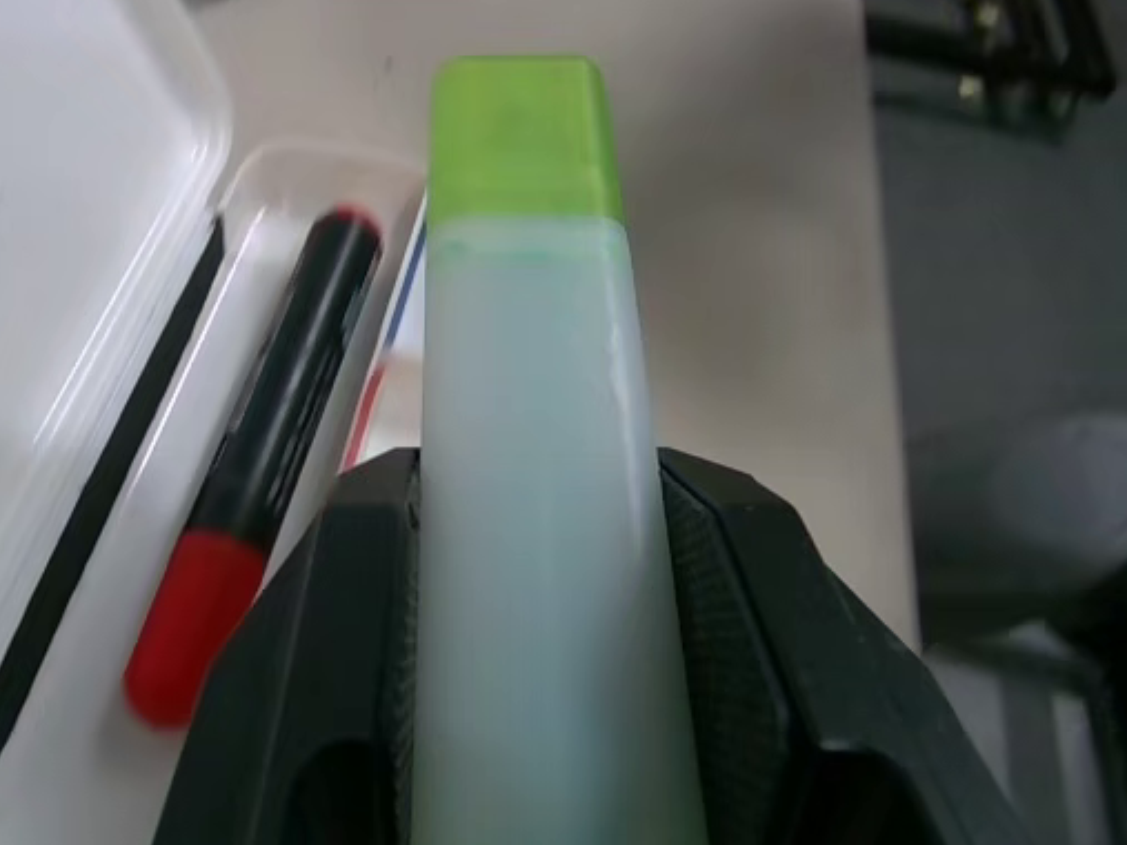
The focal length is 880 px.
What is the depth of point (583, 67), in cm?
11.9
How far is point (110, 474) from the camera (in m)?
0.183
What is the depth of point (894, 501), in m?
0.198
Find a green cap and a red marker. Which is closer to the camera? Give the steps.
Green cap: at (525, 141), depth ≈ 11.3 cm
Red marker: at (265, 434), depth ≈ 18.7 cm
Depths: 11.3 < 18.7
Closer to the camera: green cap
